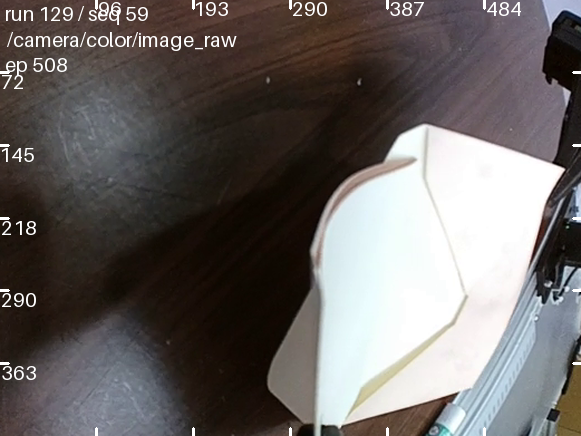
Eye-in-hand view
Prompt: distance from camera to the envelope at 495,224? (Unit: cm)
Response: Approx. 14.9cm

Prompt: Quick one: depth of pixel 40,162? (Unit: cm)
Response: Approx. 10.4cm

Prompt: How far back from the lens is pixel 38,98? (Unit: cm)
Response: Approx. 10.1cm

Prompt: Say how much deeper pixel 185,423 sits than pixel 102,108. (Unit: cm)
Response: Approx. 2.4cm

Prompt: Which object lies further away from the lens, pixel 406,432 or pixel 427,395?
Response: Pixel 406,432

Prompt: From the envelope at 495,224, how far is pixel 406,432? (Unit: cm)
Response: Approx. 18.5cm

